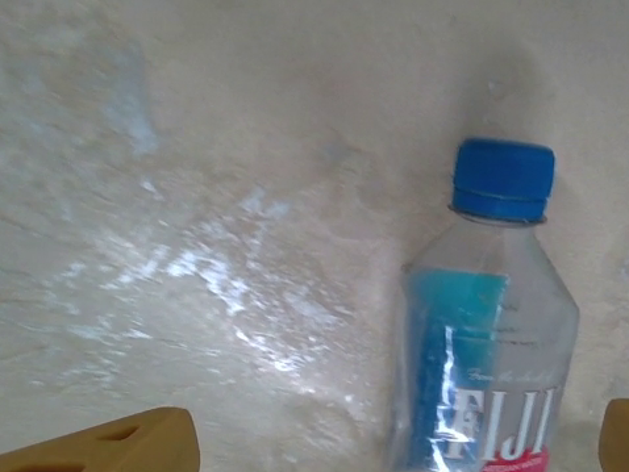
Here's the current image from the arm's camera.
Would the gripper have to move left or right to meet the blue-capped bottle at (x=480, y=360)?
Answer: I'd say right.
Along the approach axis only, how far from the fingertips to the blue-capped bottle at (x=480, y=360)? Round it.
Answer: 0.05 m.
